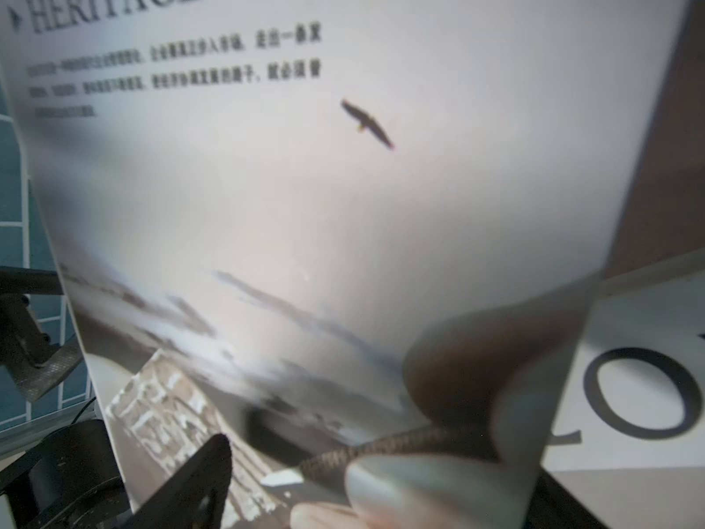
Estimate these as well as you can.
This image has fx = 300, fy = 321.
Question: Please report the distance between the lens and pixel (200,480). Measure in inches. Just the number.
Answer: 2.9

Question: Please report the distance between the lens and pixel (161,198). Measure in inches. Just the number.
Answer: 3.1

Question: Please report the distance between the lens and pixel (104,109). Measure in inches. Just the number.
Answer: 3.0

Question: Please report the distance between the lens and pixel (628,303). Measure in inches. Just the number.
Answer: 4.4

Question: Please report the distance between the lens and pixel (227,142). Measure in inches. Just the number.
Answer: 2.6

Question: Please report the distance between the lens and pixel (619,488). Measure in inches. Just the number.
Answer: 4.7

